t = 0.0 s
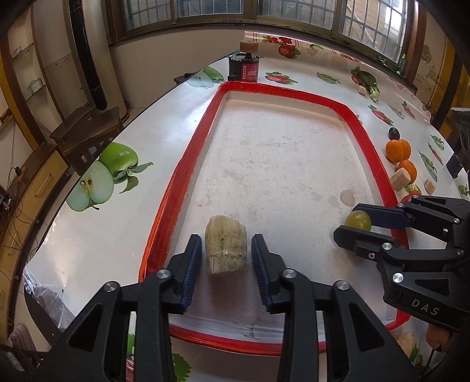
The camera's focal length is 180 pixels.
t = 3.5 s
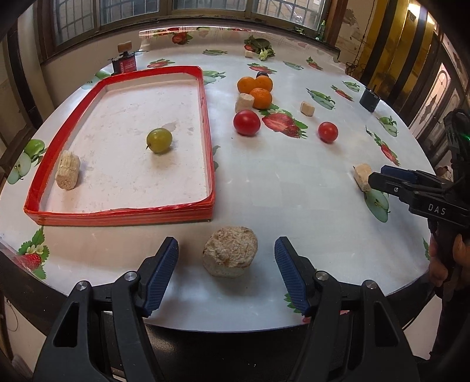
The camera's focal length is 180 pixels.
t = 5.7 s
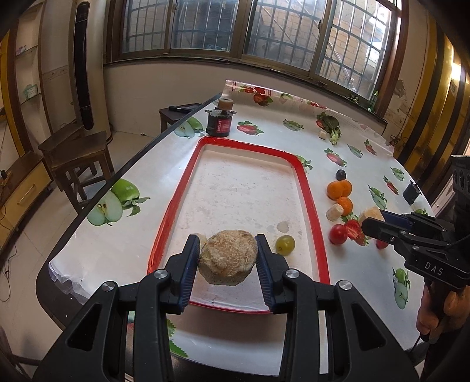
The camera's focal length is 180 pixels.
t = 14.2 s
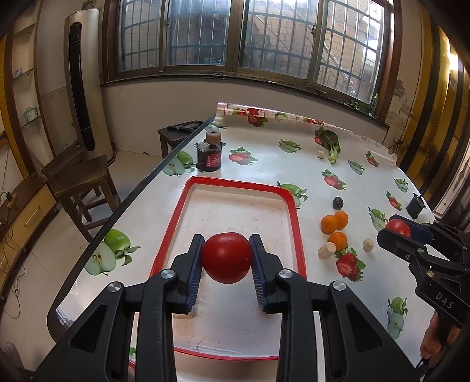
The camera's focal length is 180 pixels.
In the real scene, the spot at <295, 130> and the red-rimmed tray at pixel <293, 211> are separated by 43 cm, point to point.
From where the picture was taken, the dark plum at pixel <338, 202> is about 35 cm away.
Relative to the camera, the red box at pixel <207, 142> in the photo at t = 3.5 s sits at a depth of 17 cm.
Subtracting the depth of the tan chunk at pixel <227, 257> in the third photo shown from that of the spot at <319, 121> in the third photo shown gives 52 cm.
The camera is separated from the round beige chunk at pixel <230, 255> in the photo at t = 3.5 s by 11 cm.
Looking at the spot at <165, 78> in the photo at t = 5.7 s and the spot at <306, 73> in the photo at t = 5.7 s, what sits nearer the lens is the spot at <306, 73> in the photo at t = 5.7 s.
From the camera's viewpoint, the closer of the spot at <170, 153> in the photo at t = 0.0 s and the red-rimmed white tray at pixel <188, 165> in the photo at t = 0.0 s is the red-rimmed white tray at pixel <188, 165> in the photo at t = 0.0 s.
